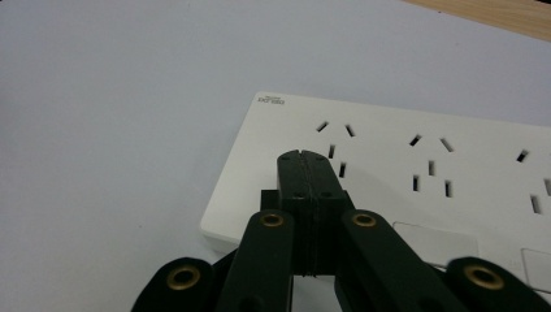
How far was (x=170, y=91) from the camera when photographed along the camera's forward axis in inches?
8.13

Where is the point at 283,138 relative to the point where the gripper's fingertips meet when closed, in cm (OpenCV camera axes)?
(-0.4, -1.5, 2.8)

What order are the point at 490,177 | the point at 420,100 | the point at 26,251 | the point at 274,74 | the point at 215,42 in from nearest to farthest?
the point at 490,177, the point at 26,251, the point at 420,100, the point at 274,74, the point at 215,42

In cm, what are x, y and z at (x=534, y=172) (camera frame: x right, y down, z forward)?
(10.9, 0.7, 11.7)

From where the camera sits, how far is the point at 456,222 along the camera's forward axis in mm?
108

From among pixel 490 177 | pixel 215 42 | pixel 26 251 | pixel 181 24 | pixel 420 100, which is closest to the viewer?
pixel 490 177

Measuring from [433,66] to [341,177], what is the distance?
0.12m

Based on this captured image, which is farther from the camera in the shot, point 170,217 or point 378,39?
point 378,39

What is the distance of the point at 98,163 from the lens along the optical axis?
6.91 inches

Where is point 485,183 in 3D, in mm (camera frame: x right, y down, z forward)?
(88, 12, 117)

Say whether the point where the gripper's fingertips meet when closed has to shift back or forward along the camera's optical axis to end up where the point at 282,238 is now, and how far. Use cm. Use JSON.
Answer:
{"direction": "back", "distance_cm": 4.7}

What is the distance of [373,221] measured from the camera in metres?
0.07

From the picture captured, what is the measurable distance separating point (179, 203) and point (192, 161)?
1.06 inches

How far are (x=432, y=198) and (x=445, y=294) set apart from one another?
0.249ft

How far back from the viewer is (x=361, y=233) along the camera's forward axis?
0.07 m

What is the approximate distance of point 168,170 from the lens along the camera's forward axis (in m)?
0.17

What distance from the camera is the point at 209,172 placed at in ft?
0.54

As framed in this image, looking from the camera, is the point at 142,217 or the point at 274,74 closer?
the point at 142,217

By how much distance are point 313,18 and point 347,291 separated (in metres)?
0.23

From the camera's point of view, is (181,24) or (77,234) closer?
(77,234)

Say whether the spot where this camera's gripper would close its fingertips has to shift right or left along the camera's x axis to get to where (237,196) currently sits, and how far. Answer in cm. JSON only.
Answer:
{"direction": "left", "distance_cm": 2.6}

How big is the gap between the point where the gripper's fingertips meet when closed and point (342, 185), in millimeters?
24

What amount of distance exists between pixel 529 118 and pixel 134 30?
1.018 ft

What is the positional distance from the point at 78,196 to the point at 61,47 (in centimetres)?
17.6

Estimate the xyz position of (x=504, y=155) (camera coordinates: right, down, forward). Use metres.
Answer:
(0.101, 0.000, 0.123)

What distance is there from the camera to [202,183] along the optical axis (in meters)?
0.16

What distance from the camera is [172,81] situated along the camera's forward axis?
214mm
